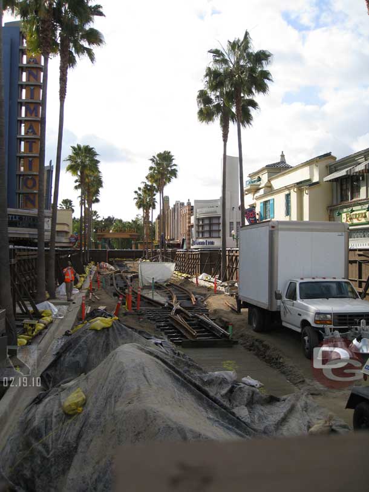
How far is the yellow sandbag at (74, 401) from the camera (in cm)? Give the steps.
Endpoints: (74, 390), (74, 415)
Actual span ≈ 27.6 cm
Span in pixels = 415 - 390 = 25 px
Focal length ≈ 450 px
Distance from the camera = focal length × actual span / span in pixels = 450 × 27.6 / 25 = 496.8 cm
